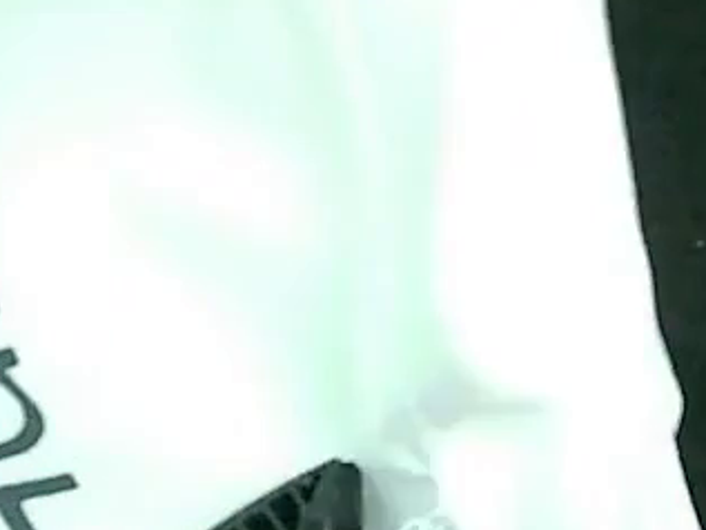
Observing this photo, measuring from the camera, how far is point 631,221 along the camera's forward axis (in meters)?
0.12

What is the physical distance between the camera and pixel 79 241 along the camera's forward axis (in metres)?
0.13

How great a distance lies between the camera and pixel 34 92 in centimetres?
12.8

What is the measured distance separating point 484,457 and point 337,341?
0.02 m

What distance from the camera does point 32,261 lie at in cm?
13.1

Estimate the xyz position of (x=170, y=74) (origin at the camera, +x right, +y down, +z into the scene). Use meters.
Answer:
(-0.022, -0.023, 0.126)

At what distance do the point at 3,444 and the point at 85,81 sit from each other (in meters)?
0.05

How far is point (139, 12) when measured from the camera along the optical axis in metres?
0.12

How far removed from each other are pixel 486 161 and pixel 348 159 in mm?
17

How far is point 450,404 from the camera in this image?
0.416 feet

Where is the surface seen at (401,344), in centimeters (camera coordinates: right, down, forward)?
(0.6, 1.0, 12.8)

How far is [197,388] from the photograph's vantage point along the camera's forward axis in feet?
0.43

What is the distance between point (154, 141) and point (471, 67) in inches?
1.57

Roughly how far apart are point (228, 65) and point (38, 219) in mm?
31

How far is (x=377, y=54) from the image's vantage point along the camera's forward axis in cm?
12.3

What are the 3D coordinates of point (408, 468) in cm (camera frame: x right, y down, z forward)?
(0.7, 2.6, 12.9)

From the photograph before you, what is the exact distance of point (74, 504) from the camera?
134 mm
